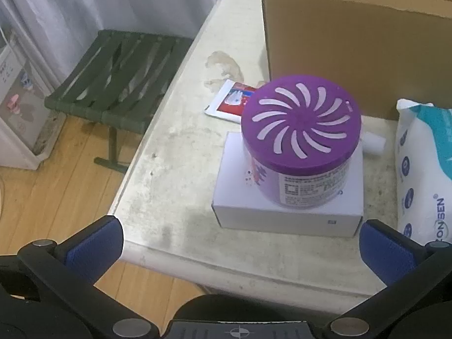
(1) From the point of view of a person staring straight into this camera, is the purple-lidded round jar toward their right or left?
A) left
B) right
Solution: A) left
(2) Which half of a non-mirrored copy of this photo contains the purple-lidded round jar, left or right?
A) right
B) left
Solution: A) right
